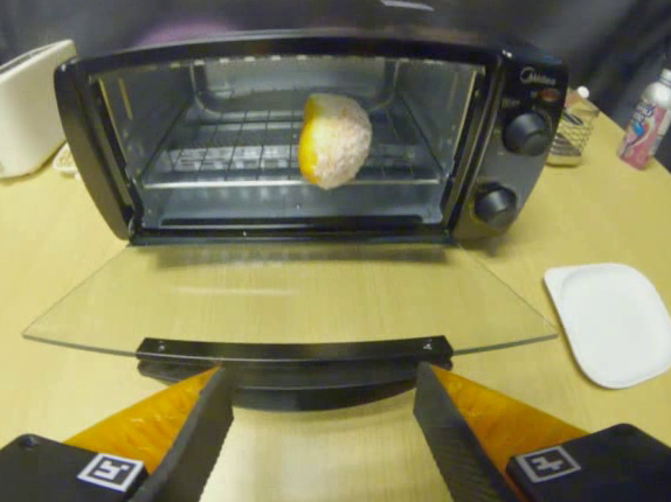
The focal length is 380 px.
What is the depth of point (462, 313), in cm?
28.3
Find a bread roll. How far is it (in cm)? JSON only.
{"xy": [336, 139], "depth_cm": 23.9}
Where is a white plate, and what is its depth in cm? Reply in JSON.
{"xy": [611, 323], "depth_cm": 26.1}
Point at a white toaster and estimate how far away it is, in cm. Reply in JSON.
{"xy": [13, 107], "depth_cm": 33.9}
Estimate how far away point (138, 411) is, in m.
0.10
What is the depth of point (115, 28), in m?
0.58
